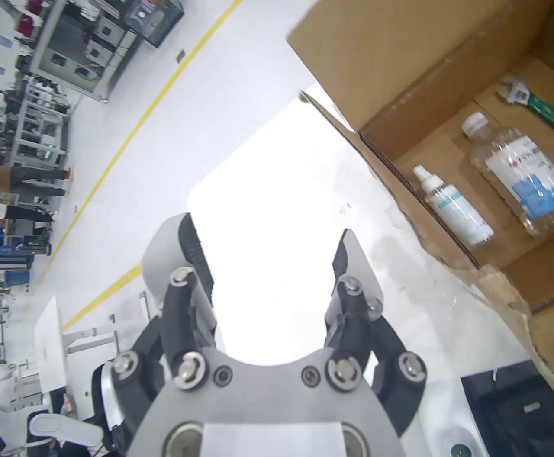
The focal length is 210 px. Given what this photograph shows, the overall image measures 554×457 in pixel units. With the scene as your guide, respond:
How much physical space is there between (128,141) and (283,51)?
191.4 centimetres

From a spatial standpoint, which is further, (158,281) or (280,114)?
(280,114)

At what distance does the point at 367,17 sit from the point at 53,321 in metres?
2.108

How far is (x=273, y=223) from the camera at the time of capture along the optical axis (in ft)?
1.550

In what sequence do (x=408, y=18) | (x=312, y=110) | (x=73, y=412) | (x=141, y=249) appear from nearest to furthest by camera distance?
(x=408, y=18) → (x=312, y=110) → (x=141, y=249) → (x=73, y=412)

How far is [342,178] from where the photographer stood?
1.310 feet

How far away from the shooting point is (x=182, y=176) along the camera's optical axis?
1667 millimetres

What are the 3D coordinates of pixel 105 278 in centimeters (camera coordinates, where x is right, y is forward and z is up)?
(-183.6, 223.3, -54.1)

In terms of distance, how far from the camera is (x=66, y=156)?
340.1 cm

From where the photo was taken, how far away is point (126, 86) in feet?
7.837

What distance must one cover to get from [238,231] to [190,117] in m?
1.602

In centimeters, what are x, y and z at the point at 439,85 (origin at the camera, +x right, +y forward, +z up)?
(19.4, 21.9, 16.7)

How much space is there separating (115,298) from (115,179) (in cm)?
132.4

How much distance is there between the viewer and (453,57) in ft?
0.623

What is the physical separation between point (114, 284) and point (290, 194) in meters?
2.460

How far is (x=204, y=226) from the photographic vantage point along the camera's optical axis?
1.943 feet

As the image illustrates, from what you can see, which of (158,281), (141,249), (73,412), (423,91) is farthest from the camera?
(73,412)

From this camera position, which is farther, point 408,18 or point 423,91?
point 423,91

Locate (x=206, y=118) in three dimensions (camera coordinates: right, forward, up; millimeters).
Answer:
(-489, 1575, 867)

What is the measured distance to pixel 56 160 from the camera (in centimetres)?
331.2

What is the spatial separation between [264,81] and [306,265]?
4.550 feet

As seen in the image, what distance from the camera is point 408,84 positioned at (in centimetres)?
20.7

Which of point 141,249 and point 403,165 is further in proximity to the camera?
point 141,249
